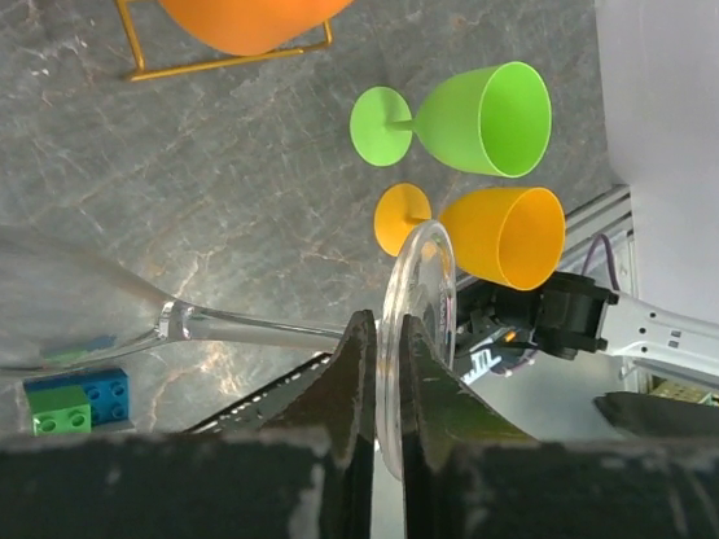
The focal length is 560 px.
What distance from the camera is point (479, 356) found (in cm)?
67.3

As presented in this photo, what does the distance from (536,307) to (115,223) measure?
0.422 m

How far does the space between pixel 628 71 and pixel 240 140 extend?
56.9 centimetres

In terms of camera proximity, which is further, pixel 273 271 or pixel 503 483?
pixel 273 271

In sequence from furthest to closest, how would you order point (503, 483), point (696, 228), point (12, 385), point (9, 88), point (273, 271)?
point (696, 228) > point (273, 271) > point (12, 385) > point (9, 88) > point (503, 483)

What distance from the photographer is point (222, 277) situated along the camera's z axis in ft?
1.548

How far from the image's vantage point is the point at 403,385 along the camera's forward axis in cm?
9.7

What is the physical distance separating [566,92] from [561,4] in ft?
0.347

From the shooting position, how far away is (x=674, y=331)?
1.679 ft

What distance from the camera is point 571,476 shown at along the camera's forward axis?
3.2cm

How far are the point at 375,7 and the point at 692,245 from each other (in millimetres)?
568

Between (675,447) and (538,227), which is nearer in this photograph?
(675,447)

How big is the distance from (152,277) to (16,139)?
0.128m

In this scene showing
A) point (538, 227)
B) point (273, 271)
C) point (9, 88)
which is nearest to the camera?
point (9, 88)

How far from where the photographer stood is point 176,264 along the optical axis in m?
0.450

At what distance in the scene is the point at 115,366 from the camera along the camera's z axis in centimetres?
43.6

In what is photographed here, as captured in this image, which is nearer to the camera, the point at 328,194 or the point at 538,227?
the point at 538,227

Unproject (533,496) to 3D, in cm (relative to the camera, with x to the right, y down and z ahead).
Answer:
(1.0, 1.3, 3.1)

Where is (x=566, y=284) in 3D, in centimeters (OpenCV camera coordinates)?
(21.3, 1.5, 56.0)

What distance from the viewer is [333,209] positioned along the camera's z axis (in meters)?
0.523

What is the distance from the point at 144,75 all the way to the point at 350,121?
181mm

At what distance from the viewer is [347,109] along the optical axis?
51.4 cm

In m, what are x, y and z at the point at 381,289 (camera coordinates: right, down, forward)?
(0.023, 0.020, 0.571)
